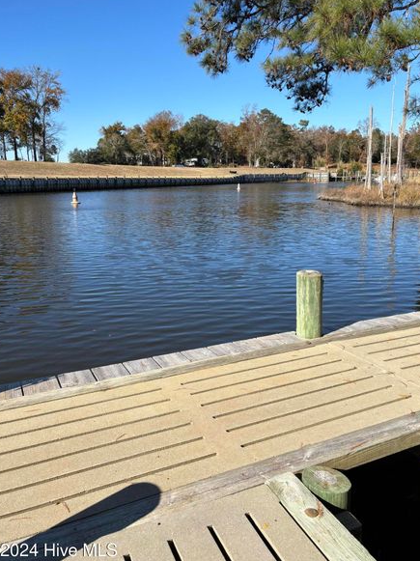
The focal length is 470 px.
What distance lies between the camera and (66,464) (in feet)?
10.4

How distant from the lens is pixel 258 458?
10.6 feet

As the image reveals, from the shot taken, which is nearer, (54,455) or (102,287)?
(54,455)

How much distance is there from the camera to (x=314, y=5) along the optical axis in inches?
265

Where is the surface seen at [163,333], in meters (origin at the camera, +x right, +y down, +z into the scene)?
(-0.77, 0.89, 7.91)

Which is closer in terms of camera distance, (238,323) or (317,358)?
(317,358)

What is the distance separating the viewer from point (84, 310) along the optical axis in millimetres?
9188

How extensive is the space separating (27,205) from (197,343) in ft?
92.3

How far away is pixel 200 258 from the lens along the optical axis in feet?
46.4

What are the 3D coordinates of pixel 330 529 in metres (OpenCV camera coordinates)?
(0.64, 1.33, 2.54)

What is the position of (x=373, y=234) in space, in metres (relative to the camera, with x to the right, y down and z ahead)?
(6.72, -1.91, 19.25)

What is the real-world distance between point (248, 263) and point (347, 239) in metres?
6.03

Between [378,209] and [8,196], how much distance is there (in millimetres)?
30420

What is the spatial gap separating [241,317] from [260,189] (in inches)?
1931

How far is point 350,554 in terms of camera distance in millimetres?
2384

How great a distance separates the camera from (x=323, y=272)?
12.2 meters

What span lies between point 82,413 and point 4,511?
1.16 metres

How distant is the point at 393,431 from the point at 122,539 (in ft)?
6.86

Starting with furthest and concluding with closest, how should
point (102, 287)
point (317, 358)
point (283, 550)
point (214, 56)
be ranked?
point (102, 287) → point (214, 56) → point (317, 358) → point (283, 550)

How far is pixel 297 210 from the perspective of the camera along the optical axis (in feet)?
100

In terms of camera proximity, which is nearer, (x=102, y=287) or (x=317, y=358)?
(x=317, y=358)

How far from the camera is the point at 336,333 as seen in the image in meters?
5.55

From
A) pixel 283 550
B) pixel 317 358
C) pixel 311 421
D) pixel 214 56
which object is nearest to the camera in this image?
pixel 283 550
